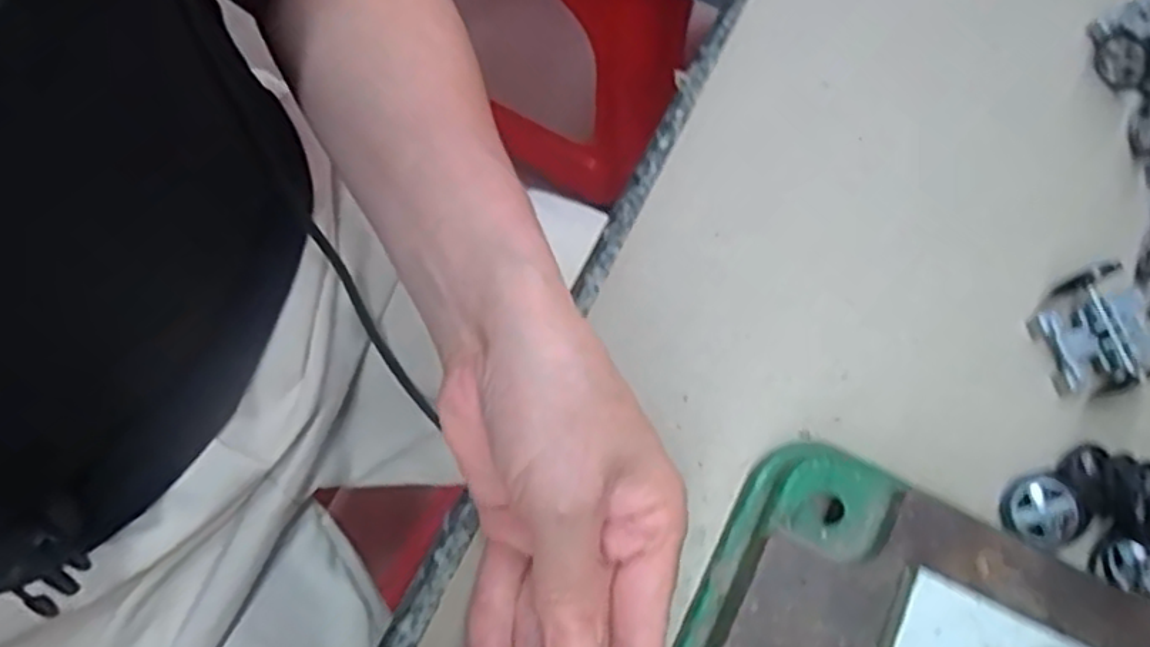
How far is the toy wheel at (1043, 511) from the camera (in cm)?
30.2
